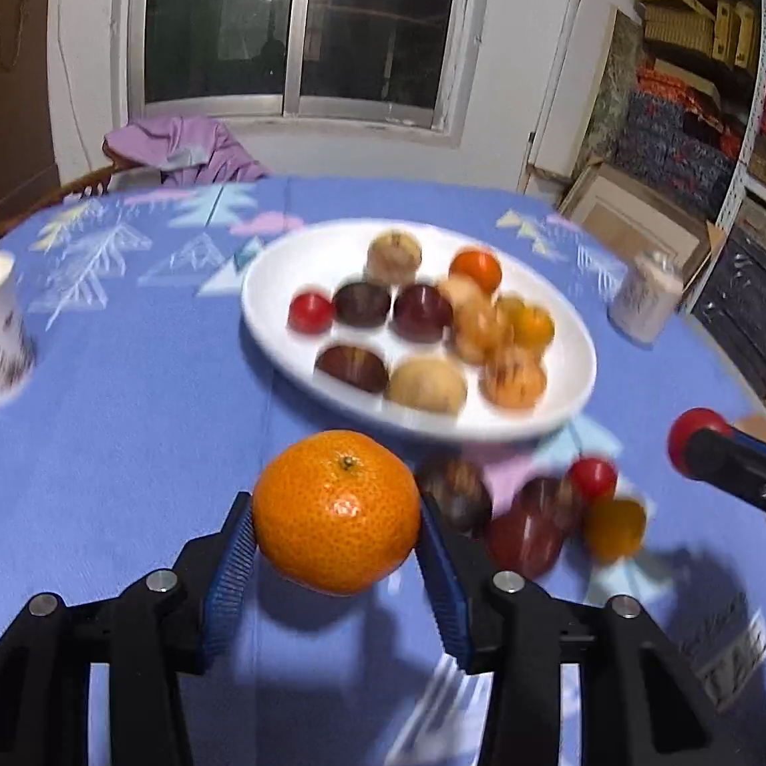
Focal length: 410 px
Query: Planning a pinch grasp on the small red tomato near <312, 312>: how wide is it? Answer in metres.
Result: Close to 0.029 metres.
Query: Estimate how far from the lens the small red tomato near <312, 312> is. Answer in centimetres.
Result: Its depth is about 25.5 centimetres.
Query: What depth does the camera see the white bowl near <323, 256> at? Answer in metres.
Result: Roughly 0.330 metres from the viewpoint.
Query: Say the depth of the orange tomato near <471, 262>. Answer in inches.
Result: Somewhere near 11.8 inches.
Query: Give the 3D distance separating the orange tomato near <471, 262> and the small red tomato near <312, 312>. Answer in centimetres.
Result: Roughly 14.1 centimetres.
